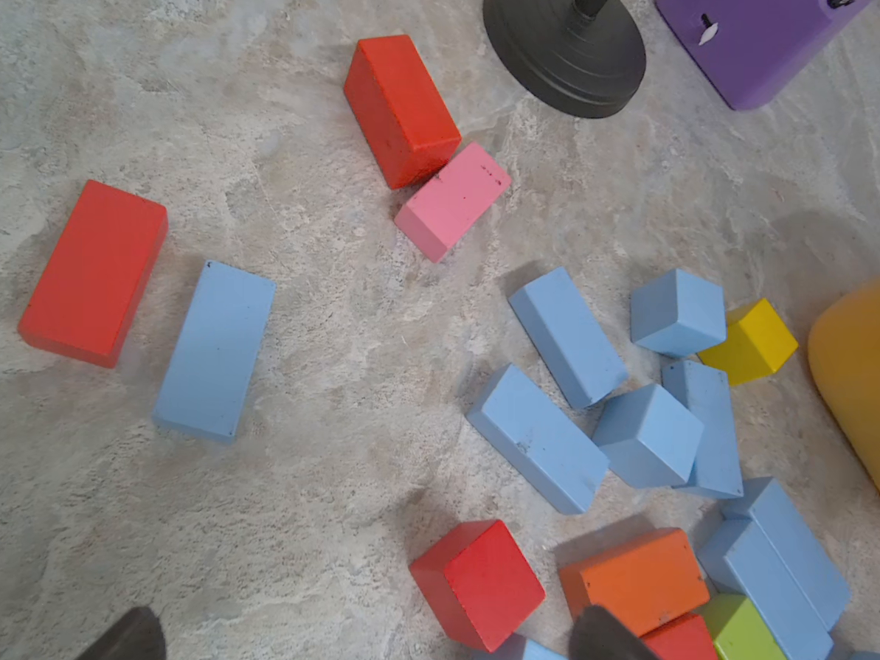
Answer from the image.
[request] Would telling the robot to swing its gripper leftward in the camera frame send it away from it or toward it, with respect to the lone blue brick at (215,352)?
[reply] Toward it.
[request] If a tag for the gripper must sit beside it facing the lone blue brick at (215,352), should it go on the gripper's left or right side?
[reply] Left.
